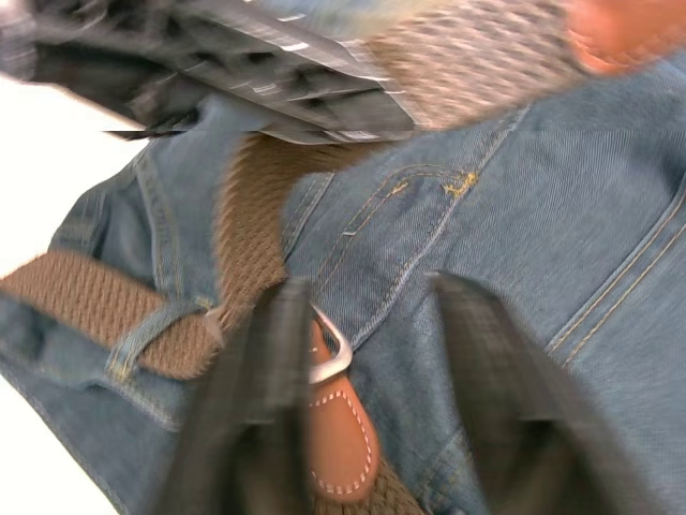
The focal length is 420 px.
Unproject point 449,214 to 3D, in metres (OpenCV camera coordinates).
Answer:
(0.055, -0.020, 0.217)

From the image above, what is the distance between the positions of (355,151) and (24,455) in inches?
8.65

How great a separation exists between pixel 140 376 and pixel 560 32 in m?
0.202

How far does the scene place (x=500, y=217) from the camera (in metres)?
0.208

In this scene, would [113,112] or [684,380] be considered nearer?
[113,112]

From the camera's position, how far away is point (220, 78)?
109 mm

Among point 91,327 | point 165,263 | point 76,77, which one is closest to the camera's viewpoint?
point 76,77

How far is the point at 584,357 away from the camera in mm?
166

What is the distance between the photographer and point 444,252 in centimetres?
20.7

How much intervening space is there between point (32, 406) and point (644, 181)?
1.060ft

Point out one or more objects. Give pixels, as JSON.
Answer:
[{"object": "buckle", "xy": [330, 350]}]

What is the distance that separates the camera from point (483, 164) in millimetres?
227

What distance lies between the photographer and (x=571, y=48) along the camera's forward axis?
0.108m

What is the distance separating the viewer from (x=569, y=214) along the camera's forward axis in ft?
0.655

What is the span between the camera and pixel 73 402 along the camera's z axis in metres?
0.211

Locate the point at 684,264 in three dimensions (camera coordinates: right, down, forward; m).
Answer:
(0.142, 0.005, 0.173)

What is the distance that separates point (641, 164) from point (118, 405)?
283 millimetres

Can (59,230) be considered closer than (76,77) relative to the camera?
No
